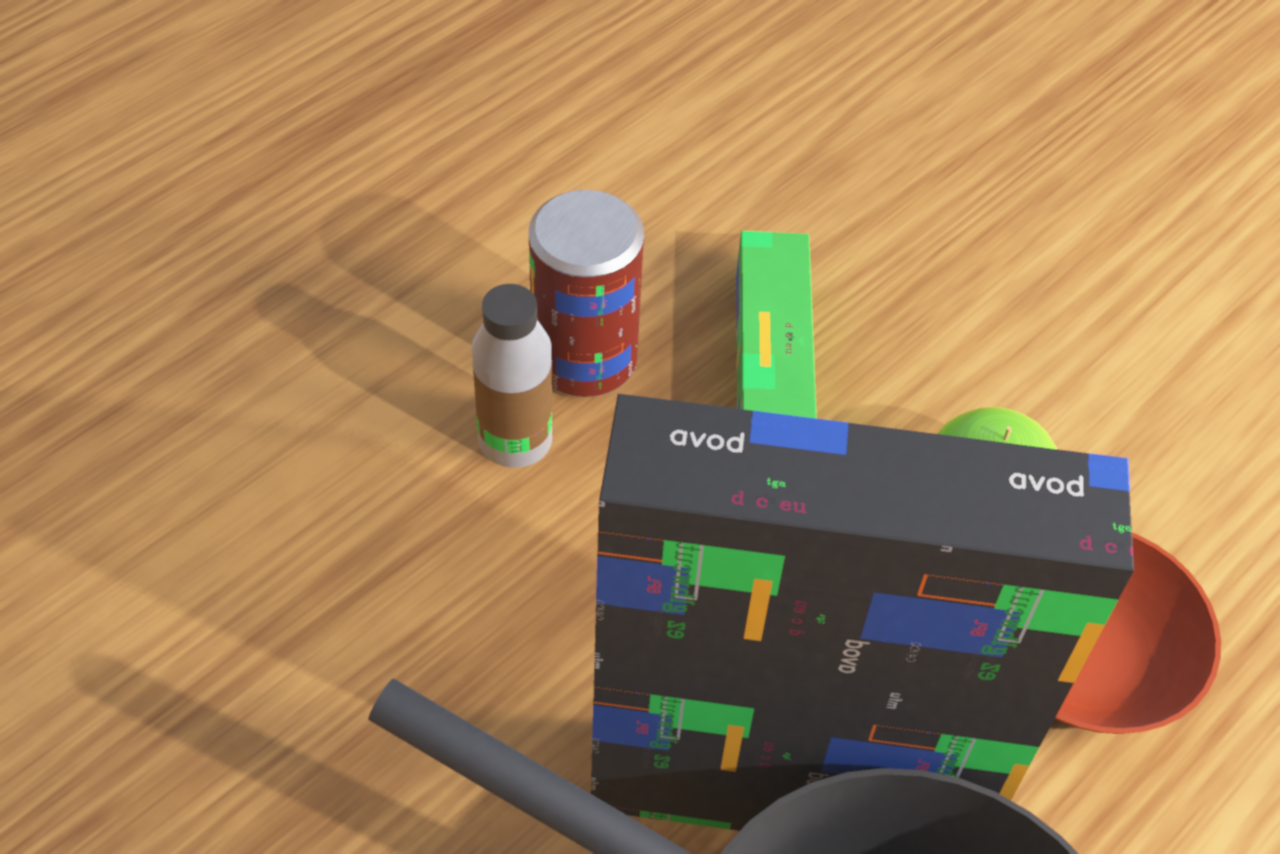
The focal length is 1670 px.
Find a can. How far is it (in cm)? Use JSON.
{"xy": [588, 288], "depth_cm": 94.2}
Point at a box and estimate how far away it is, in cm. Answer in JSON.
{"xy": [835, 604], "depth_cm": 67.1}
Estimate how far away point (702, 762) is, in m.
0.807
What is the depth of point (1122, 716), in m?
0.903
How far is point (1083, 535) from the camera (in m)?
0.631
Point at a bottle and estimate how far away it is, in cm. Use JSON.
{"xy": [512, 378], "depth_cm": 92.7}
